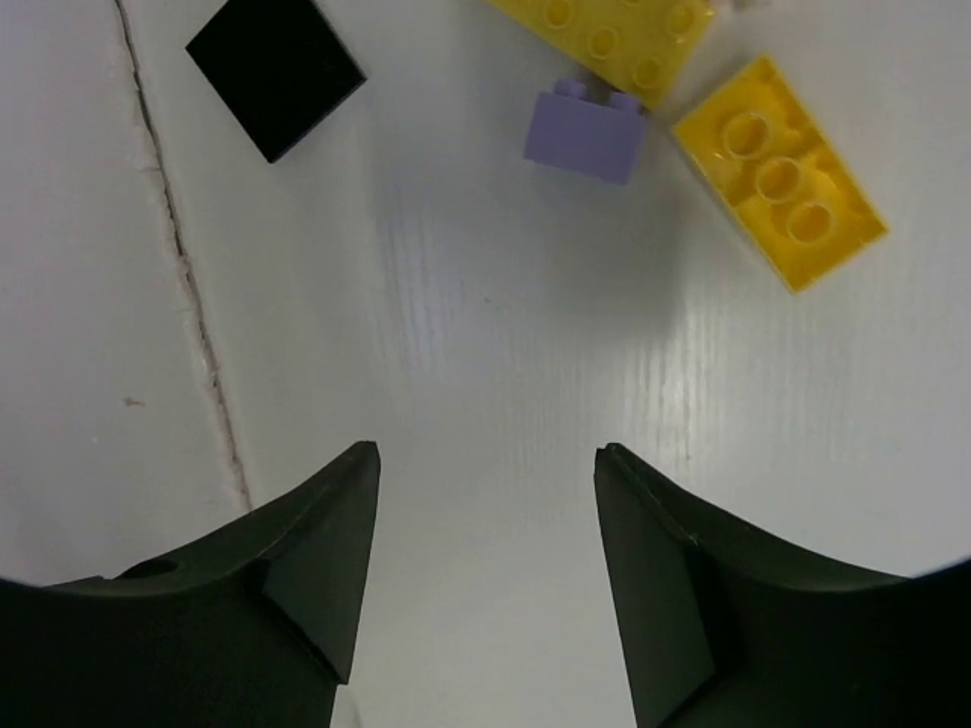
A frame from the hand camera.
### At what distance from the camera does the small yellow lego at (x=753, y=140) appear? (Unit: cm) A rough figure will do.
Roughly 17 centimetres.

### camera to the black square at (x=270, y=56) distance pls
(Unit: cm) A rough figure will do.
Looks like 20 centimetres.

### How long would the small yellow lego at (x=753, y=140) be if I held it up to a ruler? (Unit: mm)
Roughly 61 millimetres at its longest.

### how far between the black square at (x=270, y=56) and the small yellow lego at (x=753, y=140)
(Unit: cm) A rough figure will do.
16 centimetres

